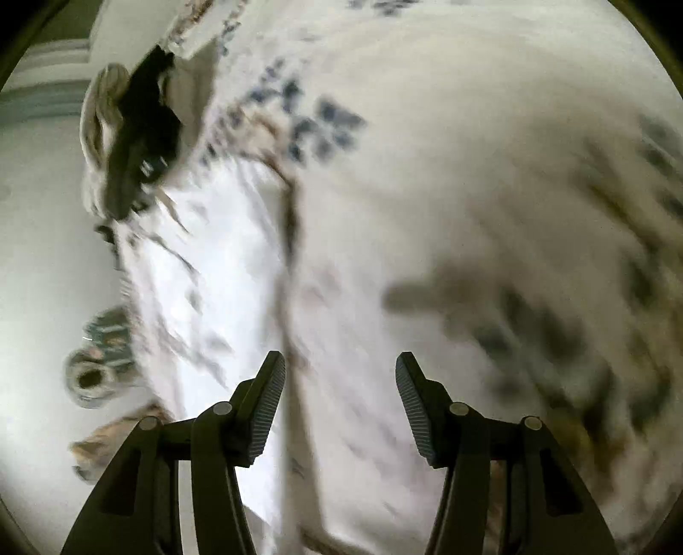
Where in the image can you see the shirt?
(222,273)

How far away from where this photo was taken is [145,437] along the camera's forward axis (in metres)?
0.05

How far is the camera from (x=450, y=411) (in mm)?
66

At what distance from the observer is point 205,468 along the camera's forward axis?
4.4cm

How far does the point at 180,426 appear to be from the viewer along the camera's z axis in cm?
6.2

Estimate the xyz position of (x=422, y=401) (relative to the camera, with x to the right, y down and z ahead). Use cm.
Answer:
(2.5, 3.4, 7.3)

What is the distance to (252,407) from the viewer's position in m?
0.07

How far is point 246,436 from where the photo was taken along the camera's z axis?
6.3 centimetres

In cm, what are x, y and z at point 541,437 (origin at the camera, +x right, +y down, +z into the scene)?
(5.7, 4.2, 4.9)

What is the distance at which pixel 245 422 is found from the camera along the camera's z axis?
0.222ft

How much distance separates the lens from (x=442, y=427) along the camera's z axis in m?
0.06

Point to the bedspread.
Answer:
(469, 170)

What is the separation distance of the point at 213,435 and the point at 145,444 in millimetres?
22
